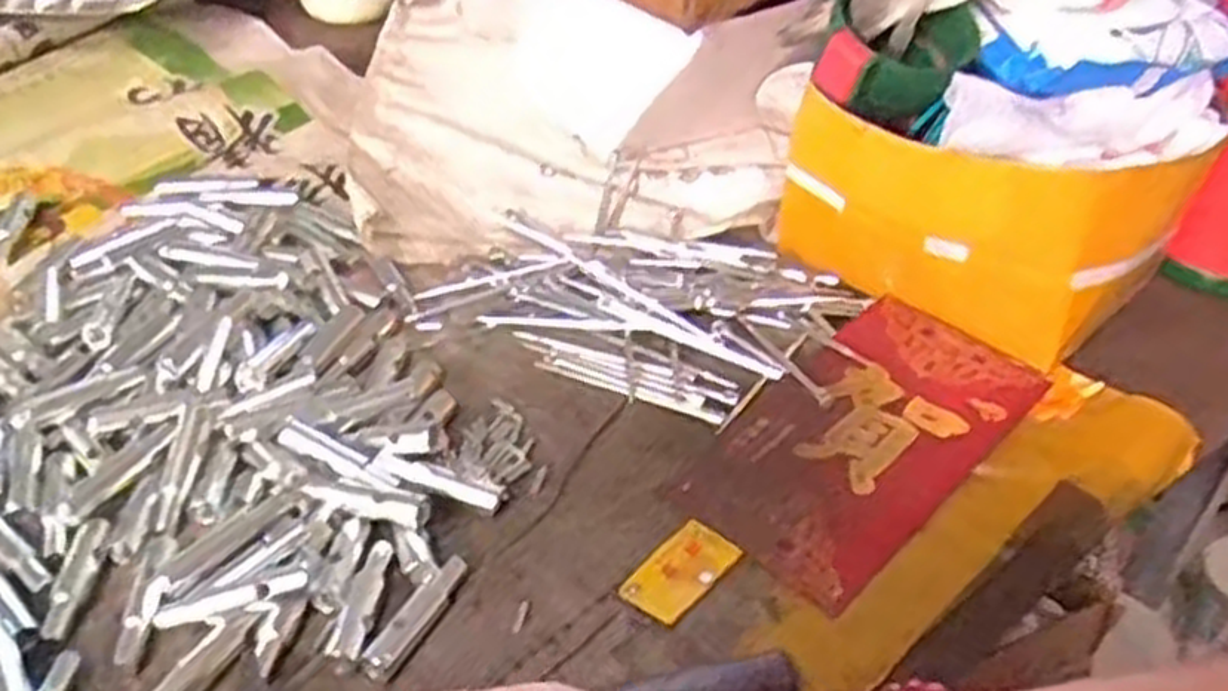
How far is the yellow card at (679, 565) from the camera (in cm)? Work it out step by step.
Edges: (641, 611), (719, 534)
Physical size ~ 4.0 cm
Size in the image = sqrt((719 - 641)**2 + (611 - 534)**2) = 110 px
Focal length ~ 1070 px
Depth = focal length * physical size / size in the image = 1070 * 4.0 / 110 = 38.9 cm
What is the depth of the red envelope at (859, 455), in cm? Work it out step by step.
Edges: (955, 329), (747, 554)
Physical size ~ 12.8 cm
Size in the image = sqrt((955 - 747)**2 + (554 - 329)**2) = 306 px
Depth = focal length * physical size / size in the image = 1070 * 12.8 / 306 = 44.8 cm
